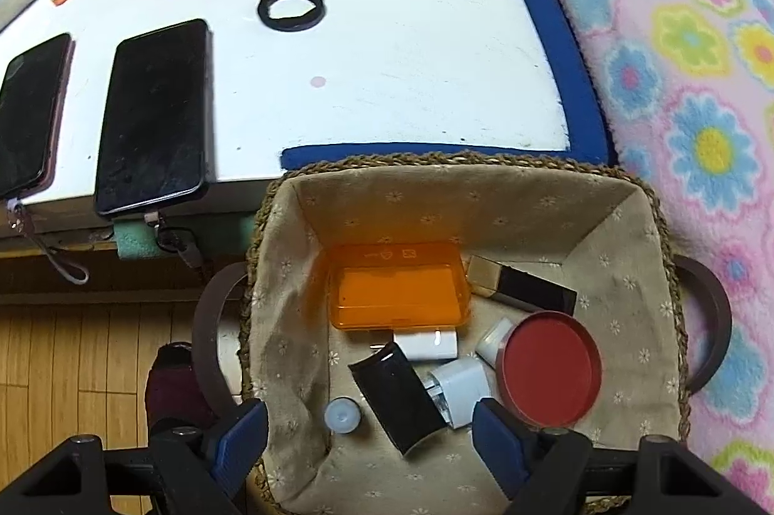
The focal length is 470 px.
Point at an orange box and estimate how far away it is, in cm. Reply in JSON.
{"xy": [378, 285], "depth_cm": 29.9}
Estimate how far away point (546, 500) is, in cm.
7.2
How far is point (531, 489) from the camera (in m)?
0.077
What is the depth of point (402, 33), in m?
0.304
